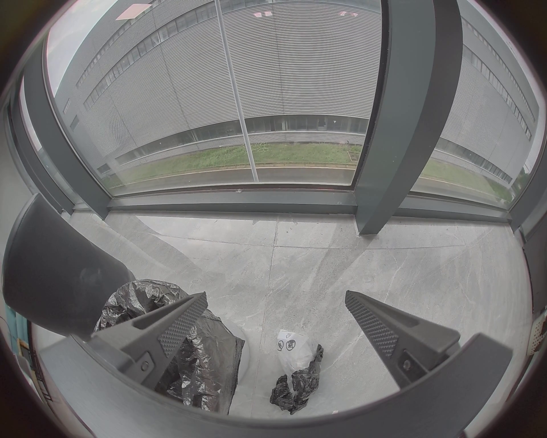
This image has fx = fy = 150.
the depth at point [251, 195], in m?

It's 0.477 m away.

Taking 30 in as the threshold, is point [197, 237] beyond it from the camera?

no

